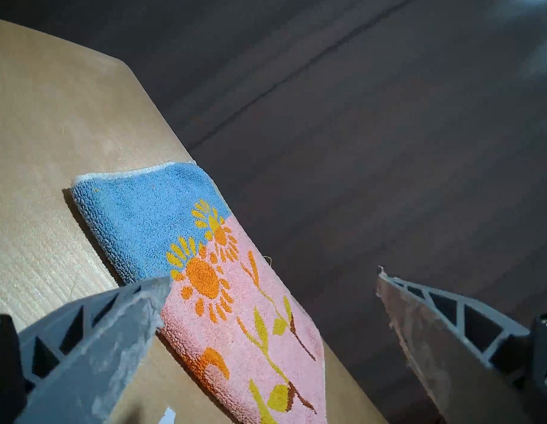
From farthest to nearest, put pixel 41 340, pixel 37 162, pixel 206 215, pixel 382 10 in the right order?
pixel 382 10
pixel 206 215
pixel 37 162
pixel 41 340

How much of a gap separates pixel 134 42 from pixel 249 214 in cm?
71.1

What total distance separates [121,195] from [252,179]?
77.8 centimetres

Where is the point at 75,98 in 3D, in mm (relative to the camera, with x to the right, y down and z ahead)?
(-204, -115, 274)

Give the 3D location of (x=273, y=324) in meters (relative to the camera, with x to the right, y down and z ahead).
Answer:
(0.000, 0.142, 0.364)

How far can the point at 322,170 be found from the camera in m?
0.992

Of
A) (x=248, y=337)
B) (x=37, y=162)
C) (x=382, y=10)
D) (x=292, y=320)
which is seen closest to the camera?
(x=37, y=162)

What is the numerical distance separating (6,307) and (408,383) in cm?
140.9

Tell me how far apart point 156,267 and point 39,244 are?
0.088 m

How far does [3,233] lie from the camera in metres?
0.145

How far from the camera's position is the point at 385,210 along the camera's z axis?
100.6 cm

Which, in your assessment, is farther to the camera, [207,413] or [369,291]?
[369,291]

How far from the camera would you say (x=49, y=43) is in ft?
0.887

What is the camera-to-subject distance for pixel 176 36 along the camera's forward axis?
90.0 cm

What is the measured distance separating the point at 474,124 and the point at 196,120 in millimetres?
961

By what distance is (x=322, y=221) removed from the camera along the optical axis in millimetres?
1032

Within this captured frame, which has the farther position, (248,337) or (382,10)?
(382,10)

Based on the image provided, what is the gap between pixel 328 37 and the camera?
0.884 meters

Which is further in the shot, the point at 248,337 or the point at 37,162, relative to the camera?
the point at 248,337

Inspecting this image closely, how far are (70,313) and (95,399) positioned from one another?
0.077 feet

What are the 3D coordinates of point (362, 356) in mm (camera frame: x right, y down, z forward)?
(355, 577, 1129)

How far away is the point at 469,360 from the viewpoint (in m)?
0.062

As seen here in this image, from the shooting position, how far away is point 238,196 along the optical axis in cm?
103.1
